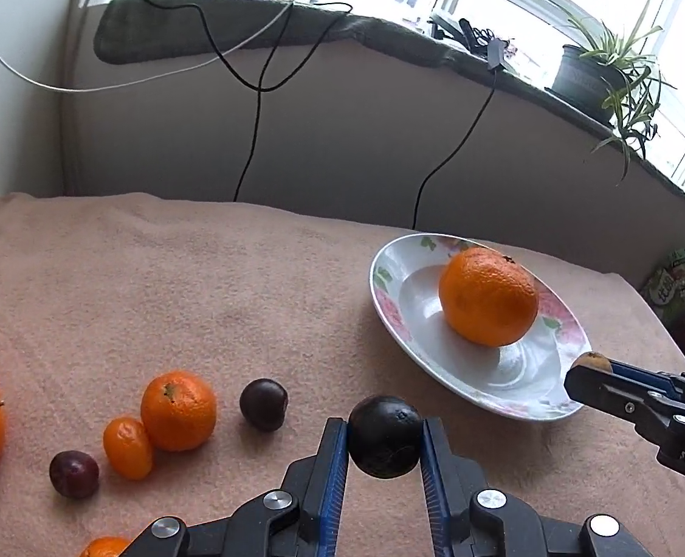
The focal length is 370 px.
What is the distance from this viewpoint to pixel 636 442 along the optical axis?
0.208 meters

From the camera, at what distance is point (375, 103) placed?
41.6 cm

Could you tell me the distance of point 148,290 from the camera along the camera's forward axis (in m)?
0.224

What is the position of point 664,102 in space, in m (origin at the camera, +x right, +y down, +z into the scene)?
(1.436, -0.917, 1.117)

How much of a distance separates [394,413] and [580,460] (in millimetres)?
182

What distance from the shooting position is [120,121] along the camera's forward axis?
37.8cm

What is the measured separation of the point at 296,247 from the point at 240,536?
0.249m

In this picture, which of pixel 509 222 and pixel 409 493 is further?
pixel 509 222

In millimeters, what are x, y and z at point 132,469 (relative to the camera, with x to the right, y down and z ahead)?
(-95, 78, 129)

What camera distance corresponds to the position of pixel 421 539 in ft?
0.453

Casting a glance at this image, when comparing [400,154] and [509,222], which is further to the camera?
[509,222]

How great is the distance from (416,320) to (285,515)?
0.631ft

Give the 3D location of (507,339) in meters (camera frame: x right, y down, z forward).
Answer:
(0.110, 0.039, 0.230)

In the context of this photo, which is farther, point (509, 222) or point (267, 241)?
point (509, 222)

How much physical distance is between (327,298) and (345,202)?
0.261 m

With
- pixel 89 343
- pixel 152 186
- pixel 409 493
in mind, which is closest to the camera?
pixel 409 493

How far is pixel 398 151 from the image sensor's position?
0.457m

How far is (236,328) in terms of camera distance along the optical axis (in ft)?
0.720

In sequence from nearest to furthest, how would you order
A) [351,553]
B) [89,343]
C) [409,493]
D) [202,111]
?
[351,553] < [409,493] < [89,343] < [202,111]

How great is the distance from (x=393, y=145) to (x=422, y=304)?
26.3cm

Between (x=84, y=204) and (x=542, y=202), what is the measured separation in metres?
0.612

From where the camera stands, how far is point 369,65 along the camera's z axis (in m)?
0.388

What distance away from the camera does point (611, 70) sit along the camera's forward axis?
397mm
